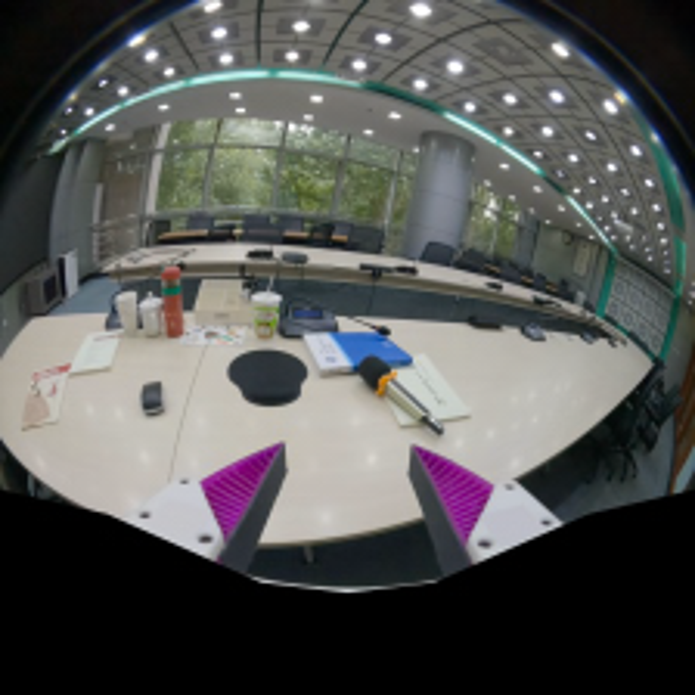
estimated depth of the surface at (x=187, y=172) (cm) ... 374
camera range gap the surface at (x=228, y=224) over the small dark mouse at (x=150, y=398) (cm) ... 227
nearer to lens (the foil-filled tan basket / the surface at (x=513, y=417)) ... Can't see any foil-filled tan basket.
